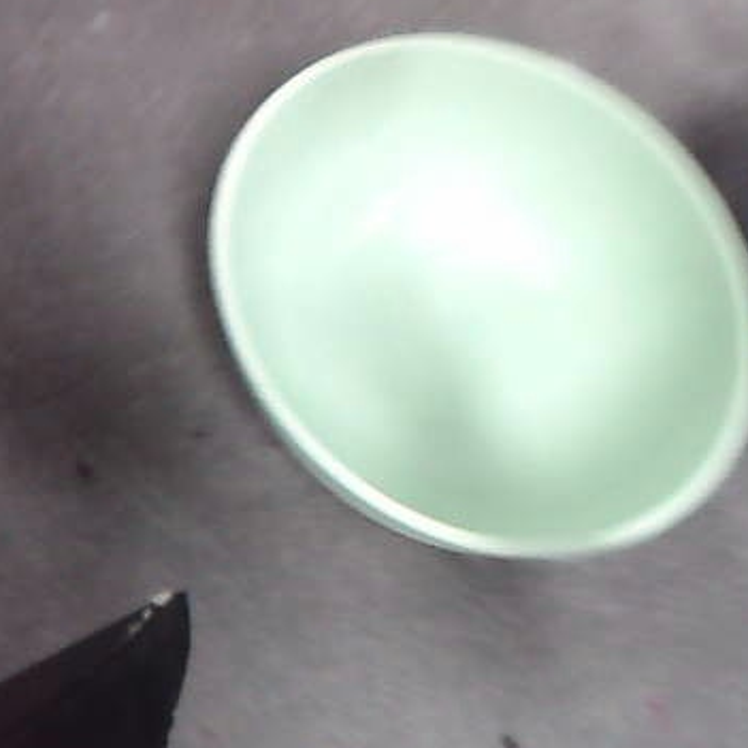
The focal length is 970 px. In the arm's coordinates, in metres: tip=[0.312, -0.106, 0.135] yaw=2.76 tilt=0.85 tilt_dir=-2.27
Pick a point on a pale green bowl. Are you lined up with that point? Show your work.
Pale green bowl: at (486, 288)
Spot straight below the gripper: (354, 740)
Offset right in the image: about 0.030 m
Offset up in the image: about 0.133 m
Image right, in the arm's axes = (cos(yaw), sin(yaw)) = (cos(2.76), sin(2.76)) = (-0.928, 0.372)
Image up, in the arm's axes = (-sin(yaw), cos(yaw)) = (-0.372, -0.928)
Move = offset right * image right + offset up * image up = 0.030 * (-0.928, 0.372) + 0.133 * (-0.372, -0.928) = (-0.077, -0.112) m
Goal = tip + move = (0.312, -0.106) + (-0.077, -0.112) = (0.235, -0.218) m
Length of the move = sqrt((-0.077)^2 + (-0.112)^2) = 0.136 m
Lined up (within 0.02 m)? 0.136 >= 0.02, so no
